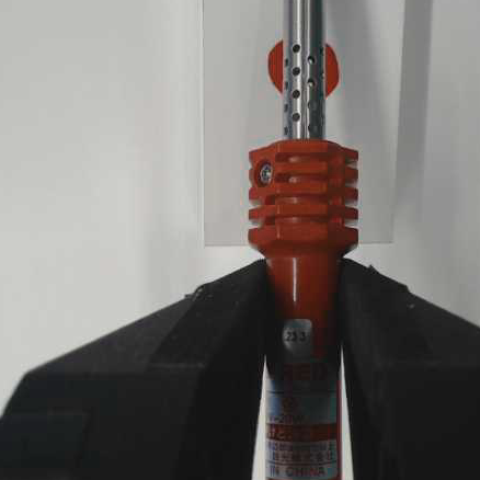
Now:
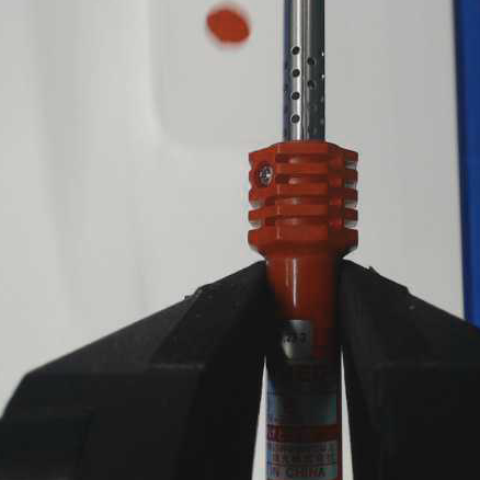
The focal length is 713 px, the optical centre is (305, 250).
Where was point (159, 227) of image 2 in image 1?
hidden
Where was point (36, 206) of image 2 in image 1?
[11, 319]
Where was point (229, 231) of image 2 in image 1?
hidden
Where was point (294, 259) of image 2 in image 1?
moved
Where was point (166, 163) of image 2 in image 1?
[197, 259]
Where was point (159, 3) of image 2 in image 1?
[193, 23]
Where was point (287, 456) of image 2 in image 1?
moved
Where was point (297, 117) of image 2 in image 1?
moved
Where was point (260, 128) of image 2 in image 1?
hidden
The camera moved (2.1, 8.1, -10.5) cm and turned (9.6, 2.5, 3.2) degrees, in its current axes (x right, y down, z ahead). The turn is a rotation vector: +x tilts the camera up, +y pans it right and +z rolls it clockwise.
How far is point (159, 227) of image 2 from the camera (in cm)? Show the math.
Same point in image 1: hidden, so can't triangulate
Estimated depth ~ 32.1 cm
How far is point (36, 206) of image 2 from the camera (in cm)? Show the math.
Same point in image 1: (11, 319)
Lens distortion: small
Without the rotation = (11, 319) rotated by (-9.6, -2.5, -3.2) degrees = (-29, 464)
Disparity in y = 464 - 206 = 258 px
Pixels from centre = 464 - 250 = 214 px
Depth = (focal length * move down - pixels from centre * move ahead) / disparity = (713 * 8.1 - 214 * (-10.5)) / 258 = (5775.3 - (-2247)) / 258 = 8022.3 / 258 = 31.1 cm
